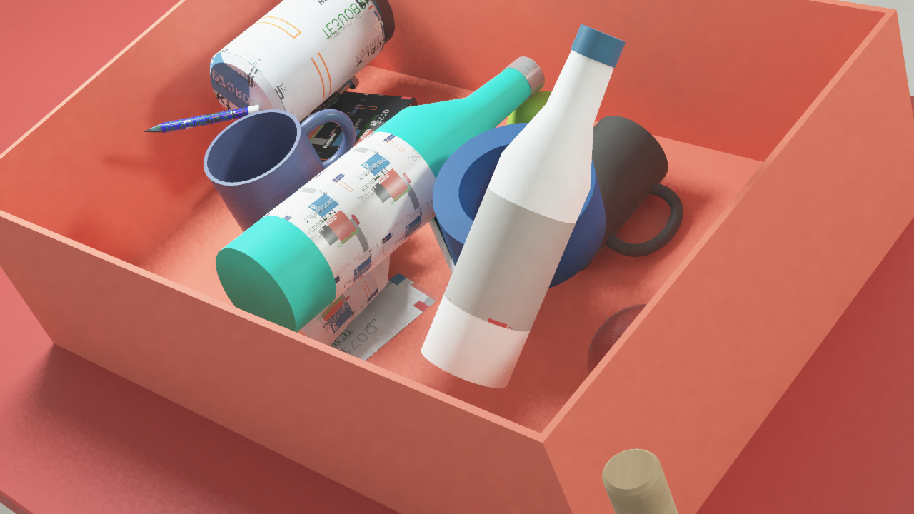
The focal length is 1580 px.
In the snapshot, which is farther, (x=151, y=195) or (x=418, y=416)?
(x=151, y=195)

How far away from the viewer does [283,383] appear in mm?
1054

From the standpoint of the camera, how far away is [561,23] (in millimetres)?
1267

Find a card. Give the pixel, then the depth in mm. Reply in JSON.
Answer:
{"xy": [384, 318], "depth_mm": 1230}

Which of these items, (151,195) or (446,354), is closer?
(446,354)

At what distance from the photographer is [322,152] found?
1.344m

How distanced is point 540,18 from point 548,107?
31.4cm

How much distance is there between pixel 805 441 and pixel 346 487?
0.321 metres

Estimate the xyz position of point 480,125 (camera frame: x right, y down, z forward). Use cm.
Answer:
(1.8, -9.7, 116.7)

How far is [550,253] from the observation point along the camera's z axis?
3.232 feet

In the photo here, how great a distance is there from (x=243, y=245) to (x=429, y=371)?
19.3 cm

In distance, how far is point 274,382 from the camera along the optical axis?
41.84 inches

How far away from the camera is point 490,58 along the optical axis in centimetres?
136.4

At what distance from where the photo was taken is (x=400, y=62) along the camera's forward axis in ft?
4.796

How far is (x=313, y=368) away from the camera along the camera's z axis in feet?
3.278

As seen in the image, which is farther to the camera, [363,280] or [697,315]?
[363,280]

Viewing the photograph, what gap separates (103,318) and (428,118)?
0.296m

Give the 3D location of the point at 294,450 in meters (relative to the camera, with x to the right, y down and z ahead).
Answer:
(-0.117, 0.139, 1.135)
